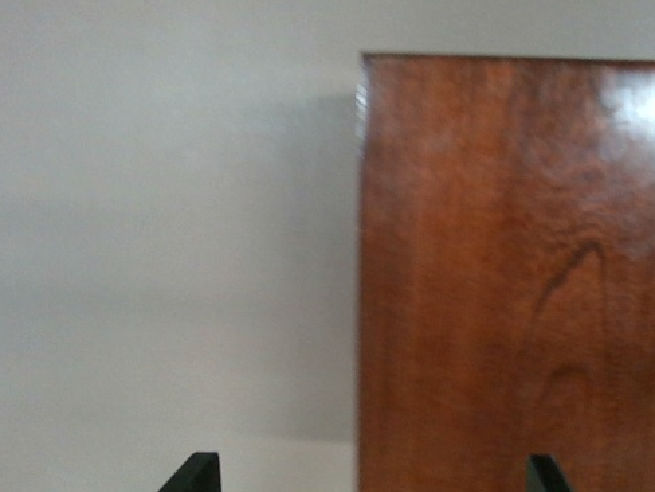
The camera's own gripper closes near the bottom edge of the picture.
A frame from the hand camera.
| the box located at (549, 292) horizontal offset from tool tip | right 4 in |
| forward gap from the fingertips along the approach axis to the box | 8 in |
